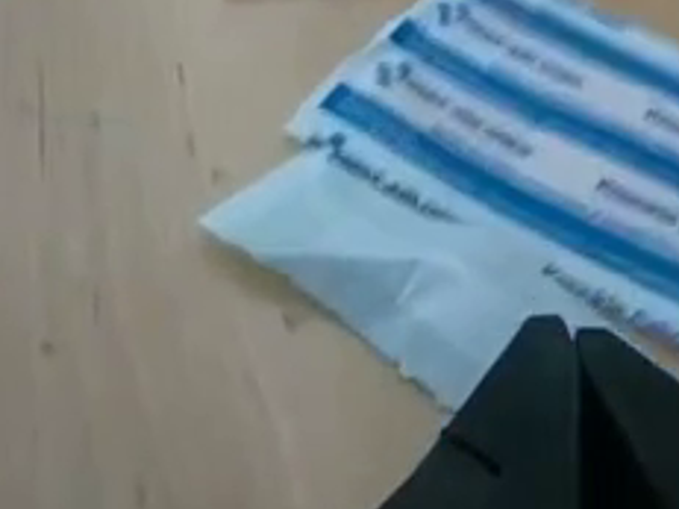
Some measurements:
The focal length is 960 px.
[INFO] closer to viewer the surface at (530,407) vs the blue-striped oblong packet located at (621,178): the surface at (530,407)
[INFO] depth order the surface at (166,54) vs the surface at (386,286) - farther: the surface at (166,54)
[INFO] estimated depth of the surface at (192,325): 12.4 cm
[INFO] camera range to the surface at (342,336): 12.2 cm
